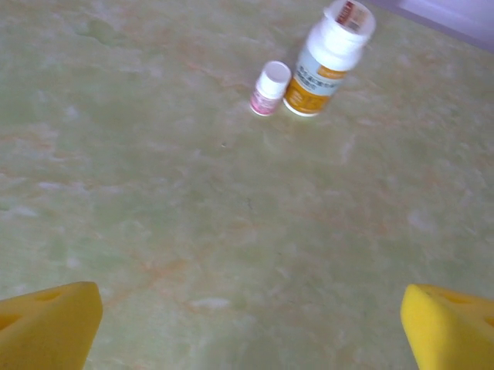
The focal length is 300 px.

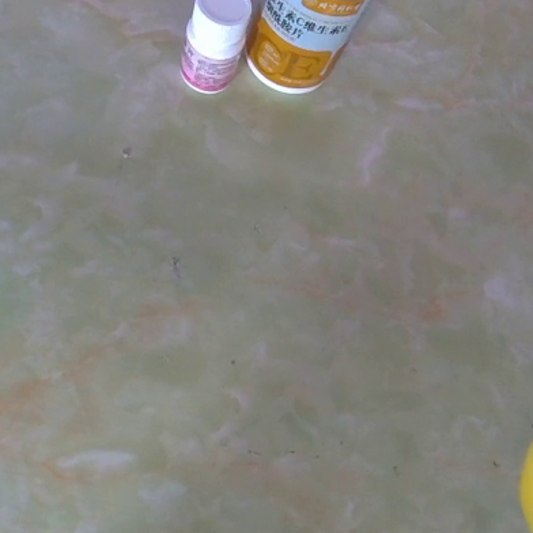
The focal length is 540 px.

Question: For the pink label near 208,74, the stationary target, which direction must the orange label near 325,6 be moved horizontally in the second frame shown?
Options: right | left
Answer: left

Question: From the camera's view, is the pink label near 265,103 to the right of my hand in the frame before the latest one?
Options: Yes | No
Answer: Yes

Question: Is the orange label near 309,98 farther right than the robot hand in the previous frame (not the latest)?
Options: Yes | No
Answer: Yes

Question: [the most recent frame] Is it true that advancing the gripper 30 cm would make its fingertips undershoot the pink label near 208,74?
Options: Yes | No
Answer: No

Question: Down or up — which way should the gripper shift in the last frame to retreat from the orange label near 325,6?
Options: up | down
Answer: down

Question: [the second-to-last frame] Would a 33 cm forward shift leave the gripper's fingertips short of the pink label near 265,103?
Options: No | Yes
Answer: No

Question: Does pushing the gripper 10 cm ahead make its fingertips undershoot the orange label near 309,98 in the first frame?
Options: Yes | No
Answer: Yes

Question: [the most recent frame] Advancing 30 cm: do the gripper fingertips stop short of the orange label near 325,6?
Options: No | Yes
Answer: No

